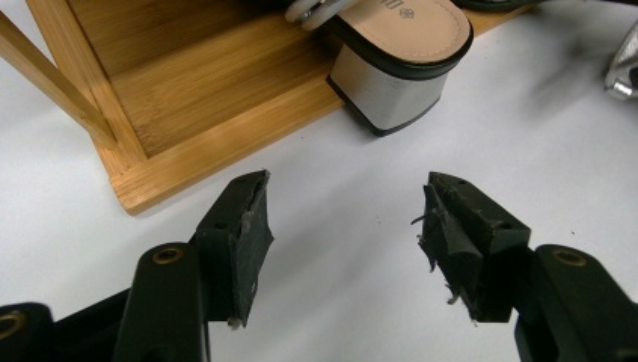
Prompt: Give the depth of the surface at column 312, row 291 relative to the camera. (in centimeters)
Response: 16.0 centimeters

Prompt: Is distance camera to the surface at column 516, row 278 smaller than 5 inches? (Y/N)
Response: Y

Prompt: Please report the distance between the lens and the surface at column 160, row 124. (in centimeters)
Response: 17.9 centimeters

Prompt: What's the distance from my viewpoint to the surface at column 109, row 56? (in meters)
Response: 0.191 meters

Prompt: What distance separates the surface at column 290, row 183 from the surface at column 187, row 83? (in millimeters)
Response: 85 millimeters

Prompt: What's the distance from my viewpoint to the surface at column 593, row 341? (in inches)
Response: 1.9 inches

